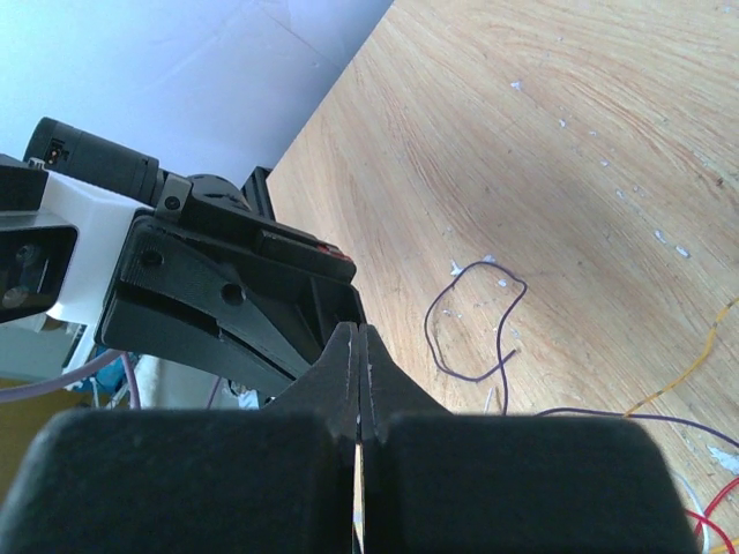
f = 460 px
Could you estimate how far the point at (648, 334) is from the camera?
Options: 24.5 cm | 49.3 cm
24.5 cm
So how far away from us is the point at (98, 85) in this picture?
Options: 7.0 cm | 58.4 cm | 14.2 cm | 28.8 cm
58.4 cm
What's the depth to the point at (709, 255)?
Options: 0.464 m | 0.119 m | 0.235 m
0.235 m
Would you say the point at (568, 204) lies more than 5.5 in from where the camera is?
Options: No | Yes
Yes
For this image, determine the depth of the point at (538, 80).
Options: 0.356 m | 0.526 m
0.356 m
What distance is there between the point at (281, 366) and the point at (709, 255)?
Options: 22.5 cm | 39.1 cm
22.5 cm
